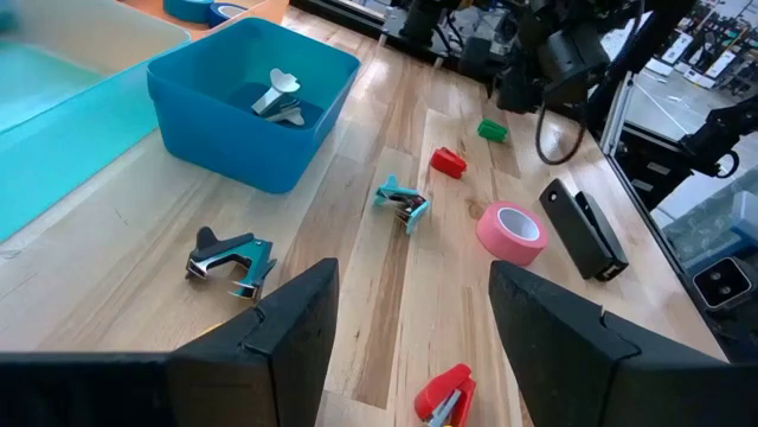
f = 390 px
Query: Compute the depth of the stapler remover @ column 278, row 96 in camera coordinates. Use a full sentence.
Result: The depth of the stapler remover @ column 278, row 96 is 37.3 cm.
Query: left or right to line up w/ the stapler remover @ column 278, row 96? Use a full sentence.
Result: To bring the tool in line with the stapler remover @ column 278, row 96, nudge it left.
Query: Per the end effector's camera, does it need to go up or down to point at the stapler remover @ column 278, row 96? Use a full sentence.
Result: As shown by the wrist cam, the gripper reaches the stapler remover @ column 278, row 96 in aim by moving up.
